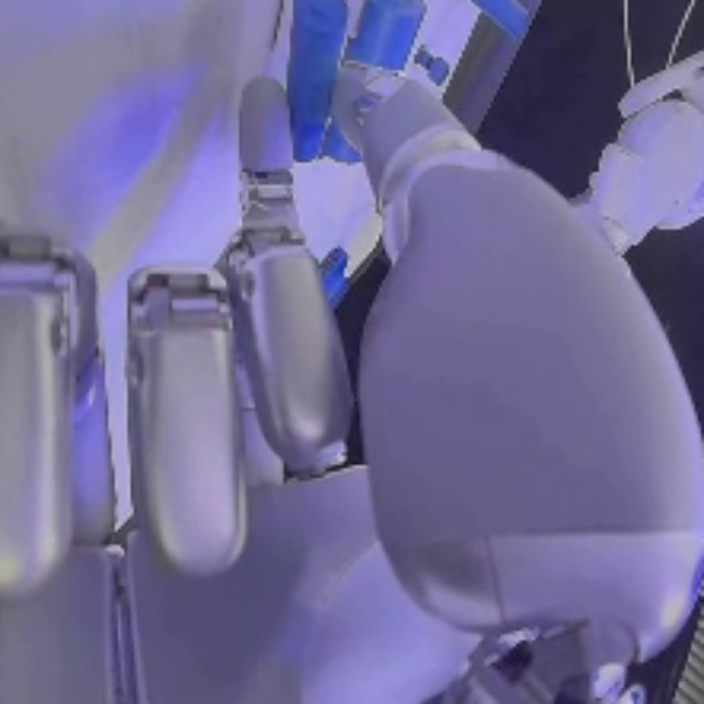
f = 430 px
nearest to cam (the surface at [237, 65]|the surface at [527, 81]): surface at [237, 65]
the surface at [23, 68] depth (from camera) (centimetres): 6
the surface at [195, 151] z distance from camera (centimetres): 13
the surface at [622, 68] depth (from camera) (centimetres): 56
